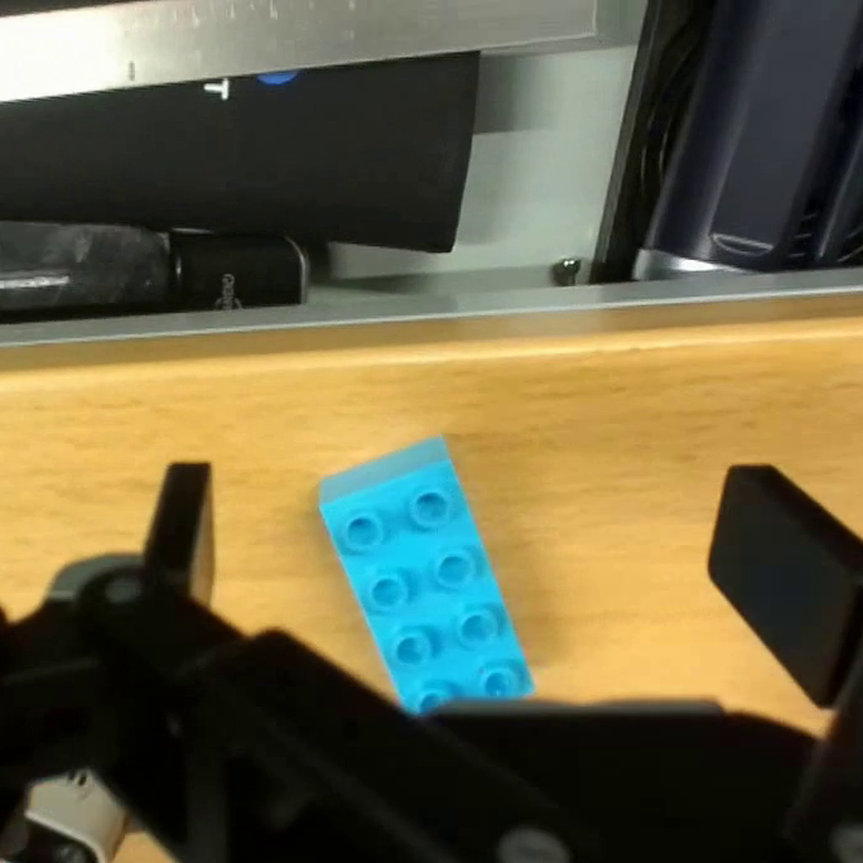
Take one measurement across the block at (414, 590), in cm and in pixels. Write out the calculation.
True size ≈ 3.2 cm
Edges: (361, 611), (490, 562)
Size in the image = sqrt((490 - 361)^2 + (611 - 562)^2) = 138 px
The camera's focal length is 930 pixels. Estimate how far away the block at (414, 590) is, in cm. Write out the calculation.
Distance from the camera = focal length * true size / size in the image = 930 * 3.2 / 138 = 21.6 cm
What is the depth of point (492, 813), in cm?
7.1
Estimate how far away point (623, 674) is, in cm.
24.9
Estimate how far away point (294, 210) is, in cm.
33.5
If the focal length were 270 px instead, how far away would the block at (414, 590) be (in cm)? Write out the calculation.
Distance from the camera = focal length * true size / size in the image = 270 * 3.2 / 138 = 6.3 cm
